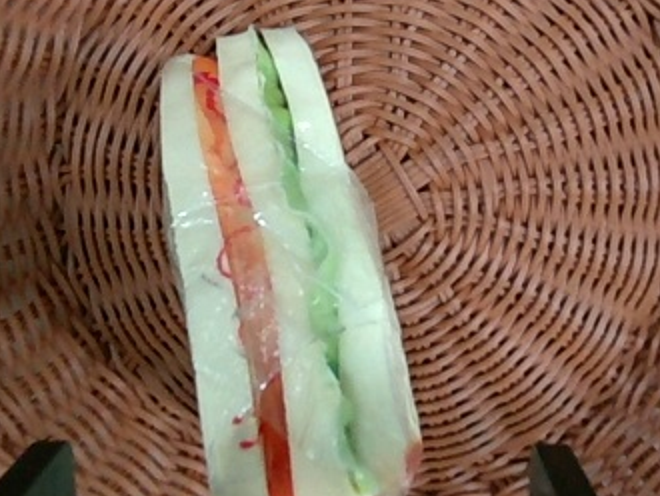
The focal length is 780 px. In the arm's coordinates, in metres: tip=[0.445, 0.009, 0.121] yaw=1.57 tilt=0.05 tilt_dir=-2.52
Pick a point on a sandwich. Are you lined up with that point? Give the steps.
Sandwich: at (289, 349)
Going straight down, the gripper lands at: (310, 446)
Offset right in the picture ≈ -0.006 m
Offset up in the picture ≈ 0.017 m
Picture right, in the arm's axes = (cos(yaw), sin(yaw)) = (cos(1.57), sin(1.57)) = (0.001, 1.000)
Picture up, in the arm's axes = (-sin(yaw), cos(yaw)) = (-1.000, 0.001)
Move = offset right × picture right + offset up × picture up = -0.006 × (0.001, 1.000) + 0.017 × (-1.000, 0.001) = (-0.017, -0.006) m
New position = tip + move = (0.445, 0.009) + (-0.017, -0.006) = (0.428, 0.003) m
Length of the move = √((-0.017)² + (-0.006)²) = 0.018 m
Lined up (within 0.02 m)? 0.018 < 0.02, so yes
